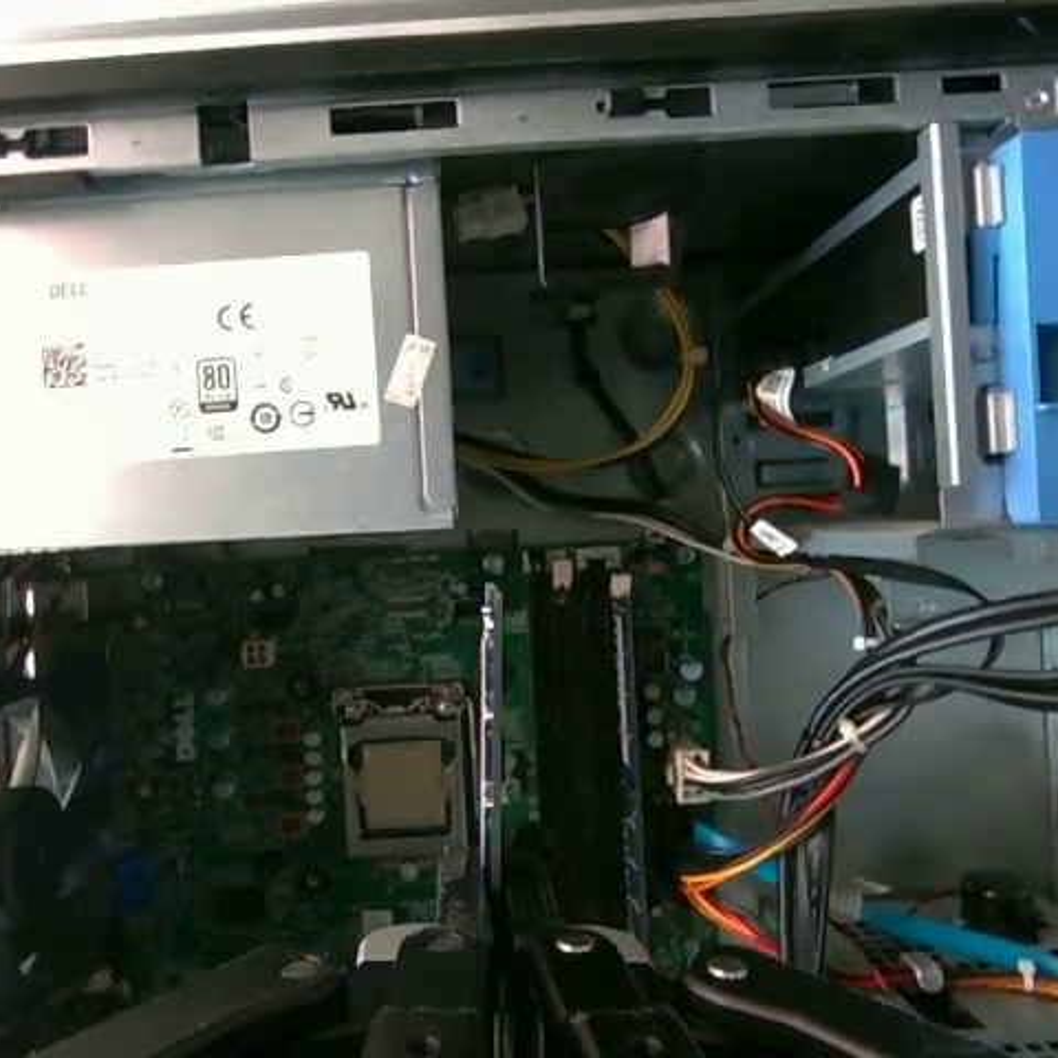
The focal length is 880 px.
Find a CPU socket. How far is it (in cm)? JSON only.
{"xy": [404, 732], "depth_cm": 33.0}
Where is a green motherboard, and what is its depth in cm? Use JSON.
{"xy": [243, 662], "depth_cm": 32.4}
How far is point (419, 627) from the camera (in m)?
0.334
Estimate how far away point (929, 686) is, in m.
0.268
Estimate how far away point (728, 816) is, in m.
0.315
